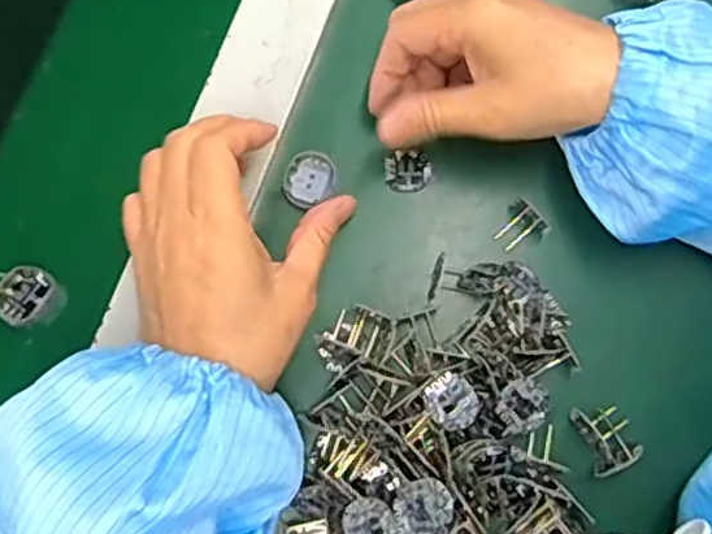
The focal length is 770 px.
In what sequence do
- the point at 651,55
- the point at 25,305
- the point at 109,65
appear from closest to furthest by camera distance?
the point at 651,55
the point at 25,305
the point at 109,65

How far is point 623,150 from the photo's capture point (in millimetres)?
328

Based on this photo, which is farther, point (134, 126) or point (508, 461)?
point (134, 126)

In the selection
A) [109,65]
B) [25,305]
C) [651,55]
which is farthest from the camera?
[109,65]

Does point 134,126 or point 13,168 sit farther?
point 134,126

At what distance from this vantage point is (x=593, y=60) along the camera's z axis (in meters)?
0.325

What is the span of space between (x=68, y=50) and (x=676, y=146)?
0.325 m

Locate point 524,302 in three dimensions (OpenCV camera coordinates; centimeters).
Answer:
(8.3, 1.6, 38.5)

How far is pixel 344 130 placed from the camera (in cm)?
40.8

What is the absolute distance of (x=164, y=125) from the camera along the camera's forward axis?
0.473 metres

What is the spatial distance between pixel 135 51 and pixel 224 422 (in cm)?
25.4

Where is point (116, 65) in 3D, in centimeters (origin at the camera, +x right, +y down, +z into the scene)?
(-14.3, -12.0, 45.0)

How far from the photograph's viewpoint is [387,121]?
14.08 inches

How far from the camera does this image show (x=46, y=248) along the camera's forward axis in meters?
0.431

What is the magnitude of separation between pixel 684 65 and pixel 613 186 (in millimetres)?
60

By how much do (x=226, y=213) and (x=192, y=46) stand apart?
19.9 centimetres

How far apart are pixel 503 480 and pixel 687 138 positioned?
17.2cm

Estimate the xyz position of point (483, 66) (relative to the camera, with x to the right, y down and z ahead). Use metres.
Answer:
(0.058, -0.091, 0.343)

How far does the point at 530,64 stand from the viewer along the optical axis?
328 mm

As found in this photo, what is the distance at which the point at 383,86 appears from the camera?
0.374m

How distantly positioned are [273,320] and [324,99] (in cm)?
13.1

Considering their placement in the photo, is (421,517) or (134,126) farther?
(134,126)

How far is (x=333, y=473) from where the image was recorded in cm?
35.7
